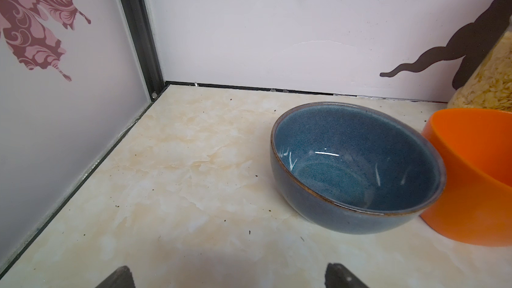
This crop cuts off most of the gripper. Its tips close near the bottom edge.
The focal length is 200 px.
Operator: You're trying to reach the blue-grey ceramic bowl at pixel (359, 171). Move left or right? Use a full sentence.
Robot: To bring the tool in line with the blue-grey ceramic bowl at pixel (359, 171), nudge it right.
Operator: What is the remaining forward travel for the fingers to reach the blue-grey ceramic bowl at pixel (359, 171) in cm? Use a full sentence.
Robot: The axial distance from the jaws to the blue-grey ceramic bowl at pixel (359, 171) is 13 cm.
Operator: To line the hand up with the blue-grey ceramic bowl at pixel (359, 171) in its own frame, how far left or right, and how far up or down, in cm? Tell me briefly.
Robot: It's 15 cm right and 2 cm down.
